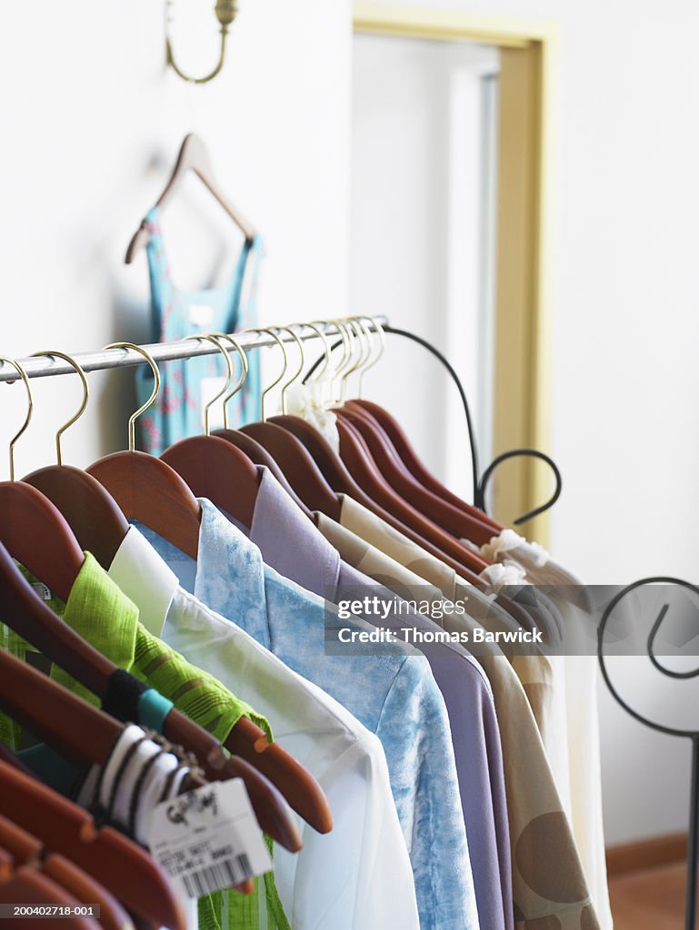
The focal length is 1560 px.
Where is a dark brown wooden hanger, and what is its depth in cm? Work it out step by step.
Position in the image: (81, 493)
Opposite edges: (42, 351), (105, 568)
Size in pixels = √((105 − 42)² + (568 − 351)²) = 226 px
Real size ≈ 16.3 cm
Distance from the camera = focal length × real size ÷ size in pixels = 1560 × 16.3 ÷ 226 = 112.5 cm
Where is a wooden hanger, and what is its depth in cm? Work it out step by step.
Position in the image: (150, 483)
Opposite edges: (107, 346), (193, 558)
Size in pixels = √((193 − 107)² + (558 − 346)²) = 229 px
Real size ≈ 17.7 cm
Distance from the camera = focal length × real size ÷ size in pixels = 1560 × 17.7 ÷ 229 = 120.6 cm
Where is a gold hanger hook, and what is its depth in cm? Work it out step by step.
Position in the image: (84, 395)
Opposite edges: (63, 463), (64, 352)
Size in pixels = √((64 − 63)² + (463 − 352)²) = 111 px
Real size ≈ 8.2 cm
Distance from the camera = focal length × real size ÷ size in pixels = 1560 × 8.2 ÷ 111 = 115.2 cm
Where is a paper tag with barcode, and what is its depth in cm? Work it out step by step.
Position in the image: (208, 838)
Opposite edges: (147, 831), (264, 845)
Size in pixels = √((264 − 147)² + (845 − 831)²) = 118 px
Real size ≈ 6.7 cm
Distance from the camera = focal length × real size ÷ size in pixels = 1560 × 6.7 ÷ 118 = 88.6 cm
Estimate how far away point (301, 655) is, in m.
1.158
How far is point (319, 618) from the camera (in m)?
1.141
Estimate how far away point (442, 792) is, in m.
1.139
